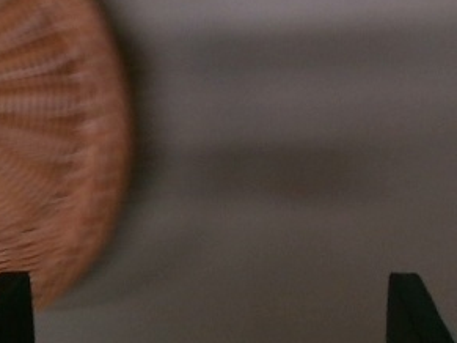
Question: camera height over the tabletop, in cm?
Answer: 36.8

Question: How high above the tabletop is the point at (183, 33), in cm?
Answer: 0.0

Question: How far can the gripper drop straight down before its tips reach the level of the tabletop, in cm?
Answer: 22.3

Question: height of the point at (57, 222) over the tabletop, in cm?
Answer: 2.5

